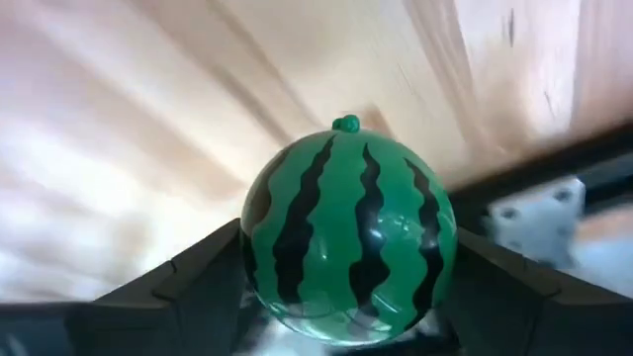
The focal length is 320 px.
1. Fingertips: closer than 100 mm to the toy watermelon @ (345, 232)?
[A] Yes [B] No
A
